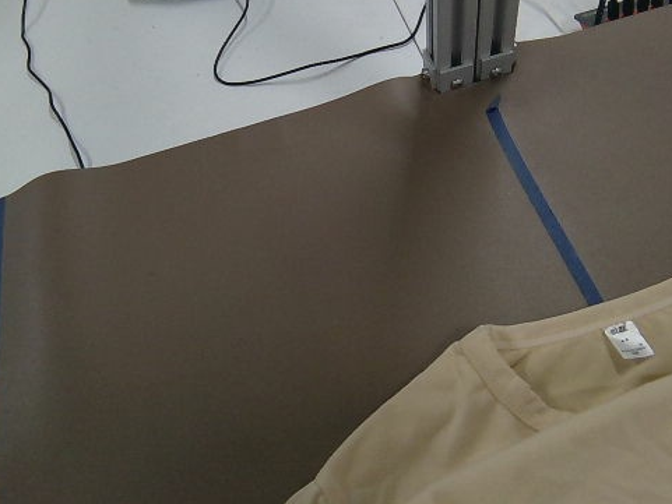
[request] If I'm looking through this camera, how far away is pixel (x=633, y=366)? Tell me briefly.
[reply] The camera sees pixel (x=633, y=366) at a depth of 38.4 cm.
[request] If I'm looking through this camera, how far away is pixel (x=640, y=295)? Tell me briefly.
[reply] The camera sees pixel (x=640, y=295) at a depth of 40.7 cm.
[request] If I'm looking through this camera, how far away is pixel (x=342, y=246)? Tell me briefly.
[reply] The camera sees pixel (x=342, y=246) at a depth of 45.6 cm.
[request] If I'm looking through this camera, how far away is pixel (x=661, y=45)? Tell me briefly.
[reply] The camera sees pixel (x=661, y=45) at a depth of 51.4 cm.
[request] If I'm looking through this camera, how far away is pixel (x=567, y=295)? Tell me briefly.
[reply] The camera sees pixel (x=567, y=295) at a depth of 41.4 cm.
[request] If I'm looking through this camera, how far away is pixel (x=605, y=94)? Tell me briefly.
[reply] The camera sees pixel (x=605, y=94) at a depth of 49.5 cm.
